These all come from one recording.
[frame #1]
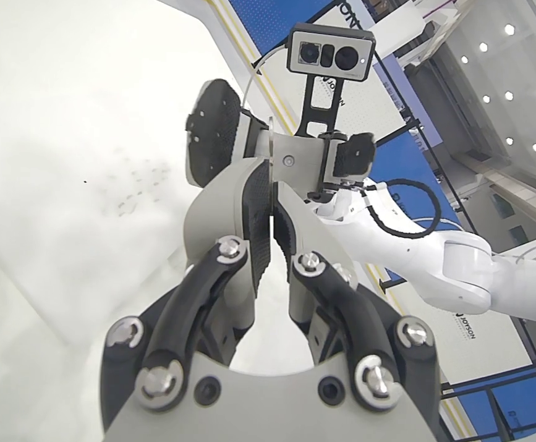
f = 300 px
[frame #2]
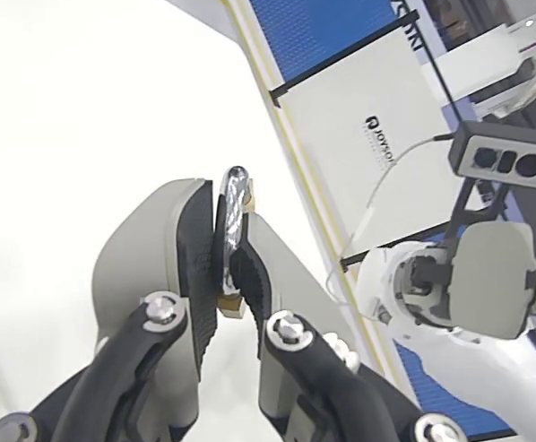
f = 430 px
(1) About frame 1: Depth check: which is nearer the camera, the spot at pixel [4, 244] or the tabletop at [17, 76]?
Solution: Going with the spot at pixel [4, 244].
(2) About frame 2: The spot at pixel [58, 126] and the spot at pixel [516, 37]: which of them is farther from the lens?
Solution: That would be the spot at pixel [516, 37].
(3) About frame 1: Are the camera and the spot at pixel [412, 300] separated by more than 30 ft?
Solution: no
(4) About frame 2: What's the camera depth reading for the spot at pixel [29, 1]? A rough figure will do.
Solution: It's about 1 ft away.
